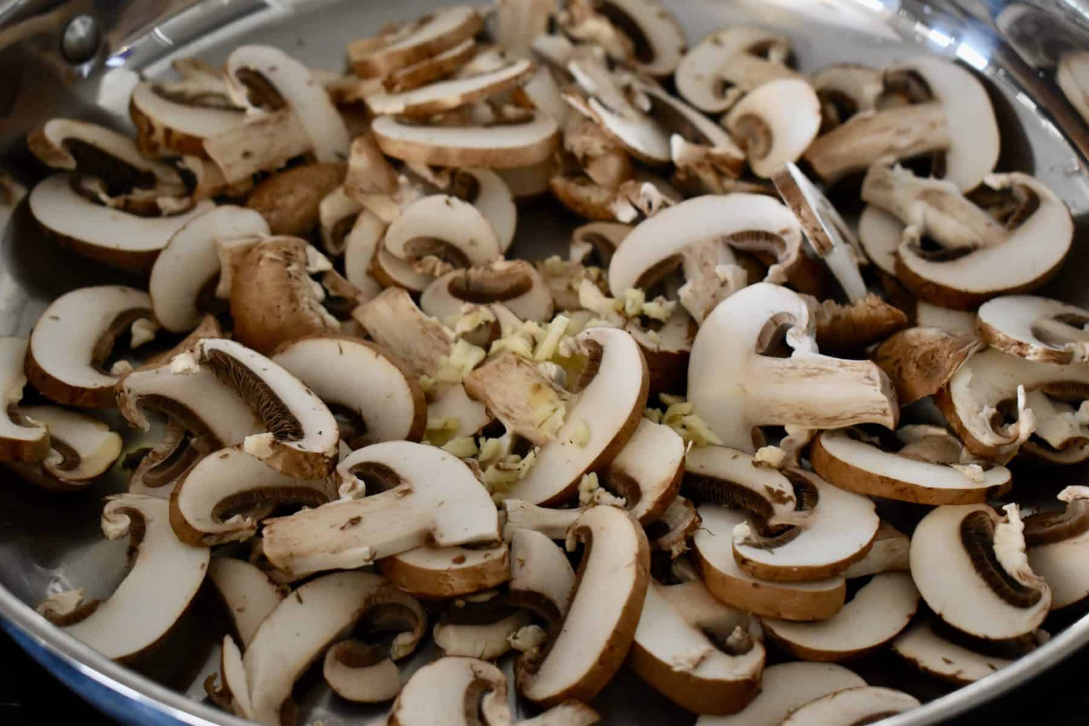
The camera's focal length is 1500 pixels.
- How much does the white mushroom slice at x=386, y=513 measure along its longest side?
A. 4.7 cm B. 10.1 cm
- A
